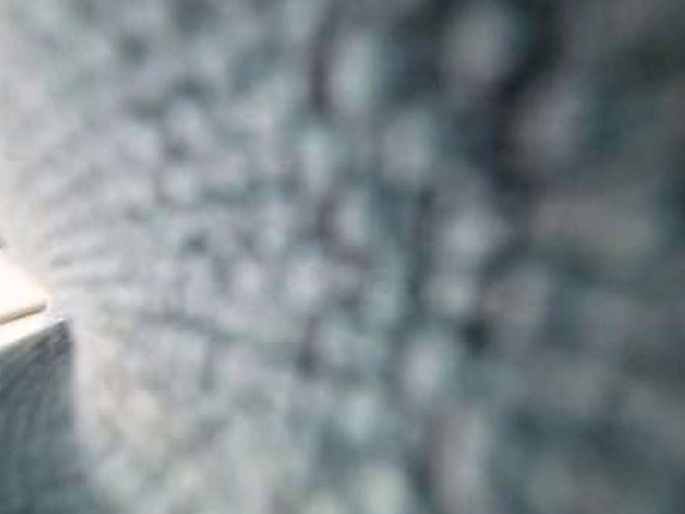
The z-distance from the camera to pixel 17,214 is 1.5 inches.
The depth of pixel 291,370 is 1.8 inches.
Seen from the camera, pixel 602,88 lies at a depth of 1.8 inches.
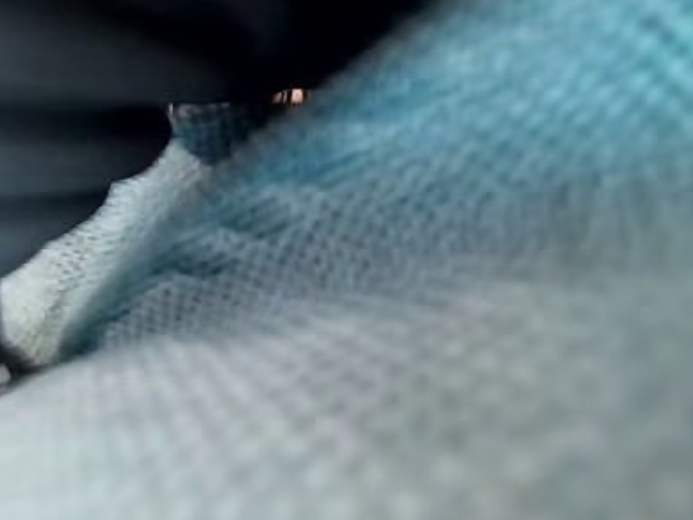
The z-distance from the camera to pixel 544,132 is 3.1 inches.
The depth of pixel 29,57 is 2.4 inches.
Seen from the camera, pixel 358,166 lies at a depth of 3.2 inches.
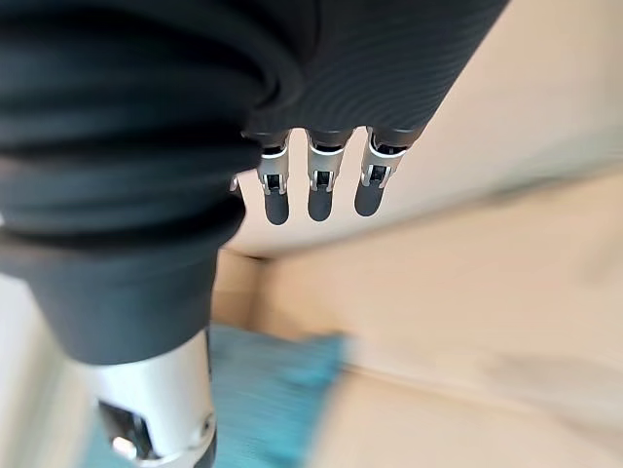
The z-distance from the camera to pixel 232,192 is 2.5 inches.
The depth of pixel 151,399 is 2.5 inches.
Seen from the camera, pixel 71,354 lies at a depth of 2.3 inches.
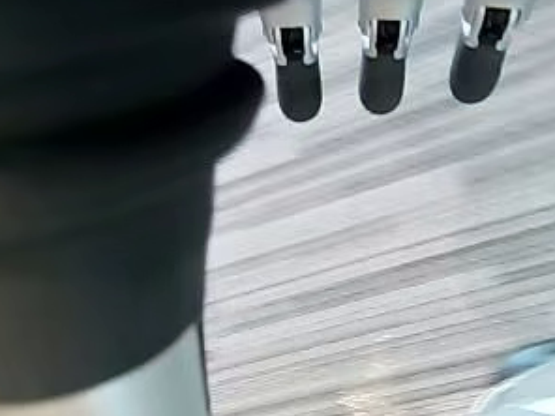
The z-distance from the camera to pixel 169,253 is 2.5 inches.
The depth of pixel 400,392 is 21.1 inches.
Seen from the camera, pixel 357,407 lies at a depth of 21.8 inches.
